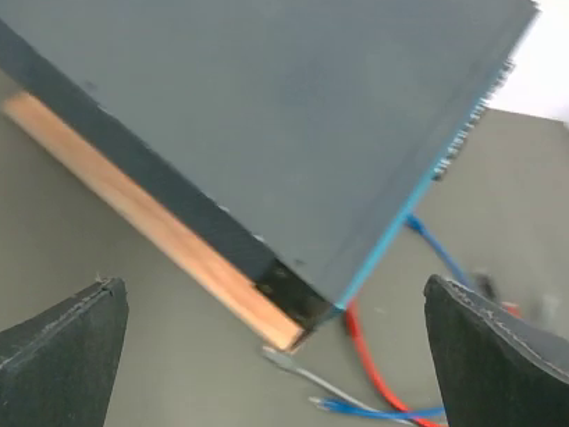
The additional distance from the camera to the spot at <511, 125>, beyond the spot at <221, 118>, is 65.9 centimeters.
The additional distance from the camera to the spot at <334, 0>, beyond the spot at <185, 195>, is 12.3 centimeters.
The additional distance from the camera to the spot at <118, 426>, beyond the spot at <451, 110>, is 8.1 centimeters.
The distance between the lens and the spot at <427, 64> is 43.4 centimeters.
